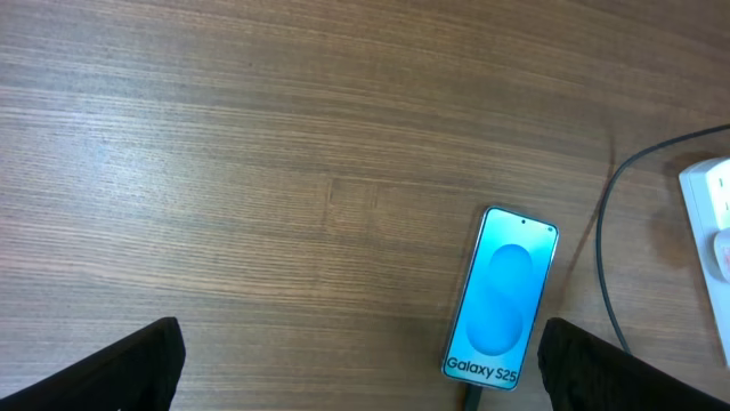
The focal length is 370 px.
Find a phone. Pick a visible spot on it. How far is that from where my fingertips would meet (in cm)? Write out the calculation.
Where the fingertips would meet: at (361, 337), depth ≈ 9.5 cm
Phone: at (513, 255), depth ≈ 31.1 cm
Forward = object depth − fingertip depth = 31.1 − 9.5 = 21.6 cm
Right of the fingertips ≈ 12.6 cm
Down from the fingertips ≈ 0.7 cm
Straight-line distance = √(forward² + right² + down²) = √(21.6² + 12.6² + 0.7²) = 25.0 cm
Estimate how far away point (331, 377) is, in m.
0.294
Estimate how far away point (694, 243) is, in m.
0.355
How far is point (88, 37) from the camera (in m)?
0.262
